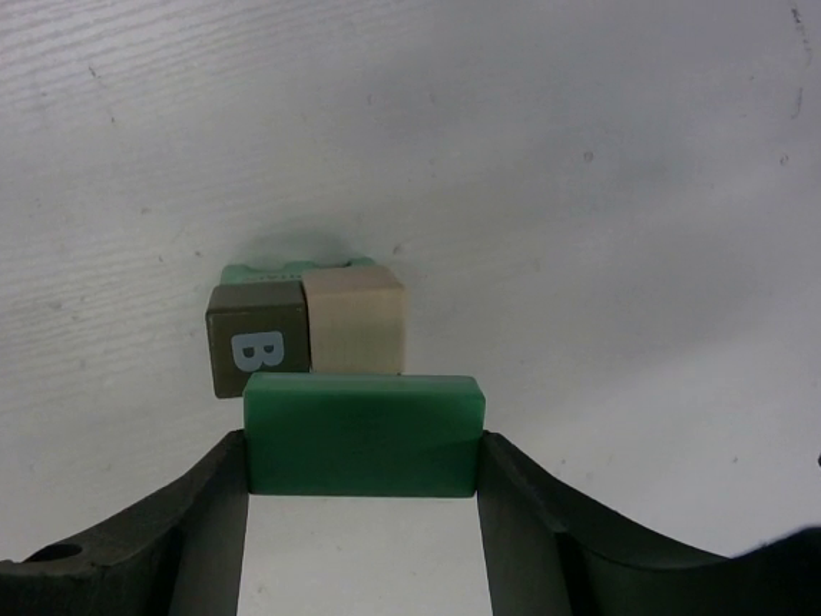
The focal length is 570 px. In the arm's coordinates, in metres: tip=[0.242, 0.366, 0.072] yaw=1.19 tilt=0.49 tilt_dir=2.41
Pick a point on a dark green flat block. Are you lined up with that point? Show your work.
Dark green flat block: pixel (363, 436)
Where the gripper would land: (368, 420)
Gap right in the image ≈ -0.003 m
Gap up in the image ≈ 0.003 m
Image right, in the arm's axes = (cos(yaw), sin(yaw)) = (cos(1.19), sin(1.19)) = (0.372, 0.928)
Image up, in the arm's axes = (-sin(yaw), cos(yaw)) = (-0.928, 0.372)
Move = gap right × image right + gap up × image up = -0.003 × (0.372, 0.928) + 0.003 × (-0.928, 0.372) = (-0.004, -0.002) m
New position = tip + move = (0.242, 0.366) + (-0.004, -0.002) = (0.238, 0.364) m
Distance to move = √((-0.004)² + (-0.002)²) = 0.004 m
Lined up (within 0.02 m)? 0.004 < 0.02, so yes
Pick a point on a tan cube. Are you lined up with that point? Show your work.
Tan cube: pixel (354, 324)
Where the gripper would land: (368, 420)
Gap right in the image ≈ 0.001 m
Gap up in the image ≈ 0.016 m
Image right, in the arm's axes = (cos(yaw), sin(yaw)) = (cos(1.19), sin(1.19)) = (0.372, 0.928)
Image up, in the arm's axes = (-sin(yaw), cos(yaw)) = (-0.928, 0.372)
Move = gap right × image right + gap up × image up = 0.001 × (0.372, 0.928) + 0.016 × (-0.928, 0.372) = (-0.014, 0.007) m
New position = tip + move = (0.242, 0.366) + (-0.014, 0.007) = (0.228, 0.373) m
Distance to move = √((-0.014)² + 0.007²) = 0.016 m
Lined up (within 0.02 m)? 0.016 < 0.02, so yes
